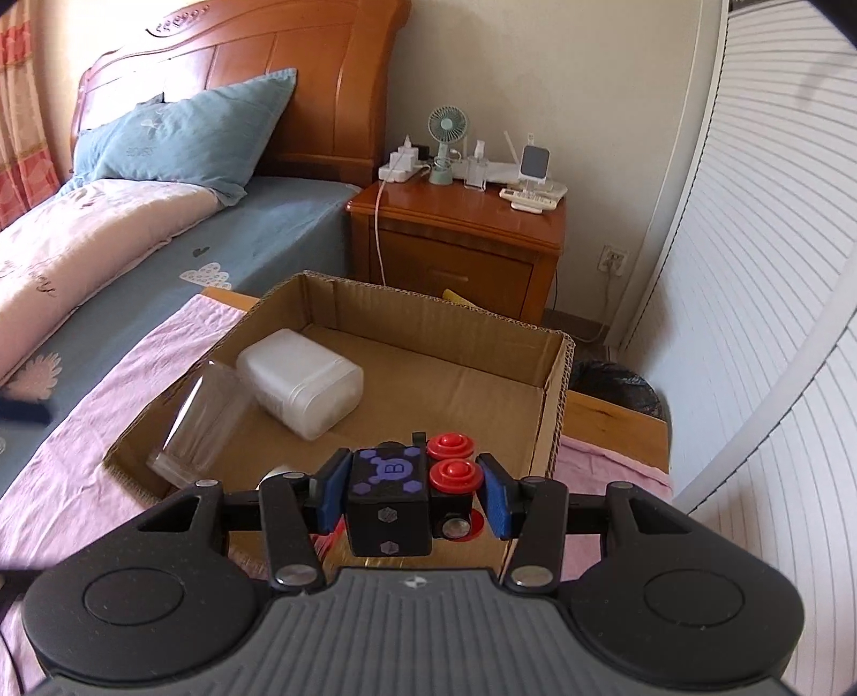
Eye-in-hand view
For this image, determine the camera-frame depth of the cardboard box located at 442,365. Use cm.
35.7cm
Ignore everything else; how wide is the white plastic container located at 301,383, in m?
0.063m
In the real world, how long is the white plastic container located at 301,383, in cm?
9.1cm
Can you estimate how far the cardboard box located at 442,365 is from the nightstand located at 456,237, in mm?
525mm
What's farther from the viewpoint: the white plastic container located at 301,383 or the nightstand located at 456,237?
the nightstand
